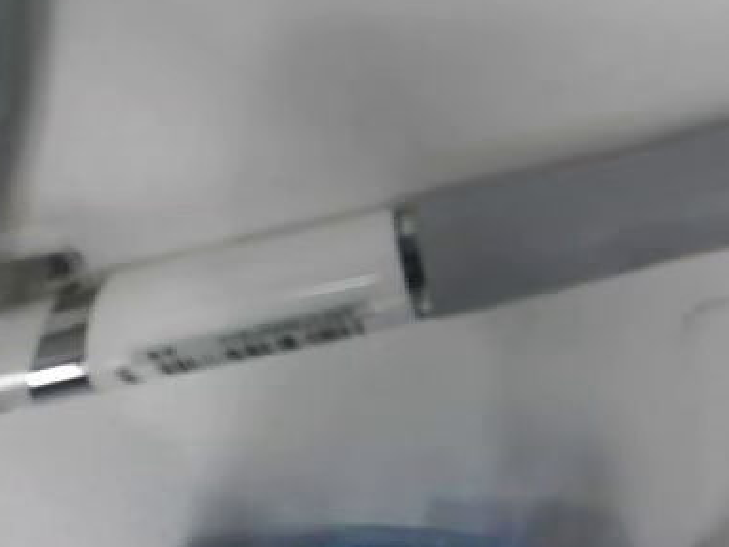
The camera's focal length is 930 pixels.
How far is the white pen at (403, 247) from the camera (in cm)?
9.0
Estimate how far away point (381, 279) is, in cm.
8.9
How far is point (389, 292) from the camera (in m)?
0.09
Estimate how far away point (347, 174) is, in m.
0.09
